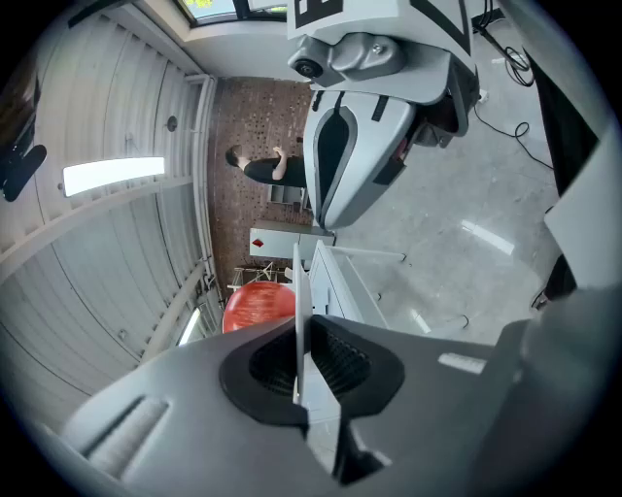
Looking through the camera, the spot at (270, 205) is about 2.7 m away.
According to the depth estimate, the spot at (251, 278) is 3.3 m from the camera.
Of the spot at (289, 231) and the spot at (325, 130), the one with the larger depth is the spot at (289, 231).
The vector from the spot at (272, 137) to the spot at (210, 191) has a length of 1.5 m.
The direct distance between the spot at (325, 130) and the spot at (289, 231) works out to 2.4 m.
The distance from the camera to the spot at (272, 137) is 2.1 m.
